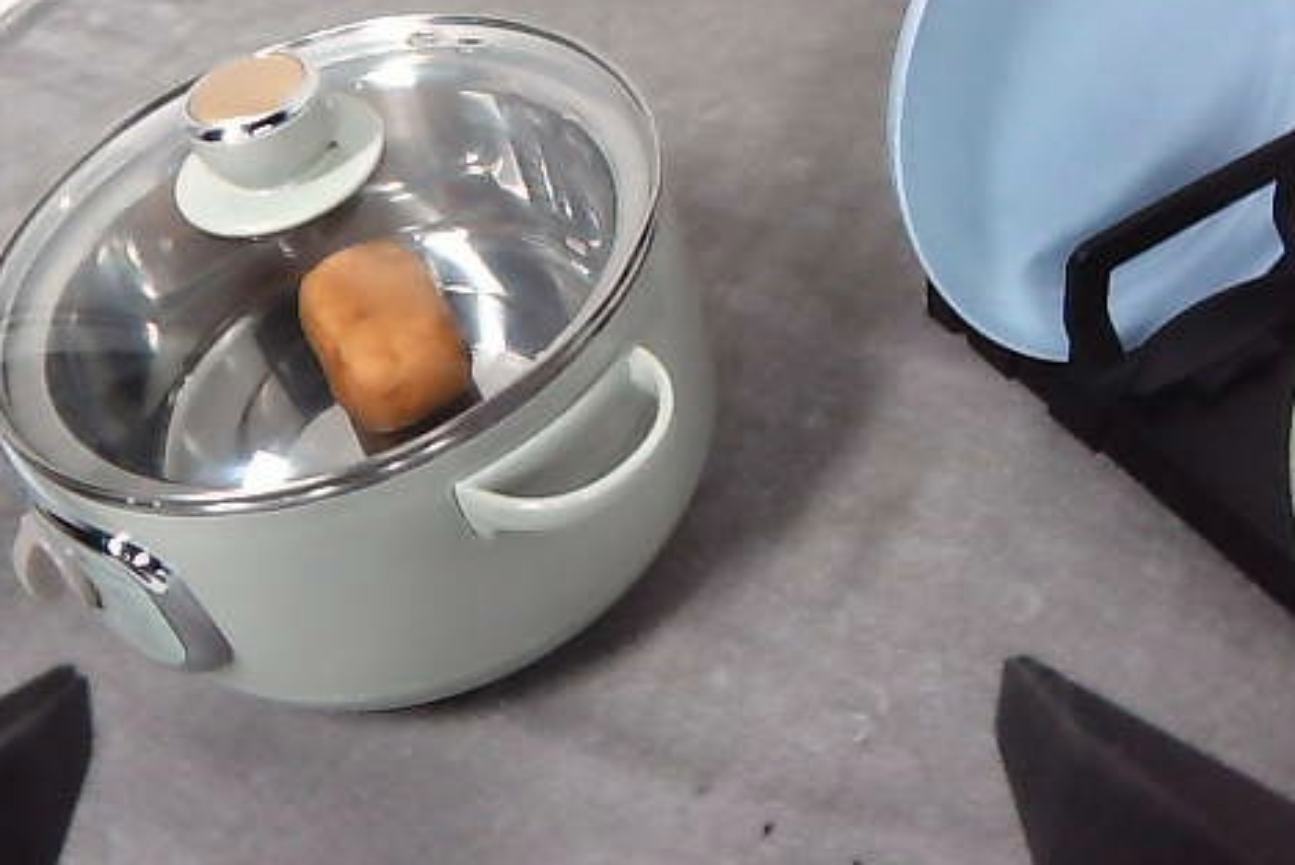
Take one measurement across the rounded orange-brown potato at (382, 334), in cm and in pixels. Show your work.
Physical size ≈ 4.9 cm
Opposite edges: (325, 363), (446, 303)
Size in the image = √((446 - 325)² + (363 - 303)²) = 135 px
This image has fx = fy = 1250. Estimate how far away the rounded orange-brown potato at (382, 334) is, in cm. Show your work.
Distance from the camera = focal length × physical size / size in the image = 1250 × 4.9 / 135 = 45.4 cm
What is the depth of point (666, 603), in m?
0.452
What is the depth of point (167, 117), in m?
0.475
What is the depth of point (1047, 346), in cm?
45.0
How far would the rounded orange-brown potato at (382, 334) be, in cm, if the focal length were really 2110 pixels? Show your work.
Distance from the camera = focal length × physical size / size in the image = 2110 × 4.9 / 135 = 76.6 cm
